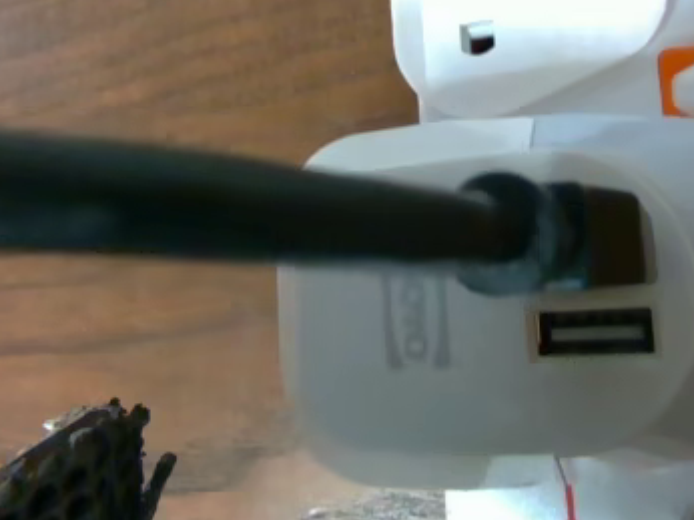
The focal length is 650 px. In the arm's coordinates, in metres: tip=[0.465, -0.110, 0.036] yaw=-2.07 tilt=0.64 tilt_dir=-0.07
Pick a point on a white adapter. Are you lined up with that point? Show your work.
White adapter: at (456, 384)
Going straight down, the gripper lands at: (415, 447)
Gap right in the image ≈ 0.010 m
Gap up in the image ≈ 0.011 m
Image right, in the arm's axes = (cos(yaw), sin(yaw)) = (cos(-2.07), sin(-2.07)) = (-0.479, -0.878)
Image up, in the arm's axes = (-sin(yaw), cos(yaw)) = (0.878, -0.479)
Move = gap right · image right + gap up · image up = 0.010 · (-0.479, -0.878) + 0.011 · (0.878, -0.479) = (0.005, -0.014) m
Target = tip + move = (0.465, -0.110) + (0.005, -0.014) = (0.470, -0.124) m
Length of the move = √(0.005² + (-0.014)²) = 0.015 m
Lined up (within 0.02 m)? 0.015 < 0.02, so yes
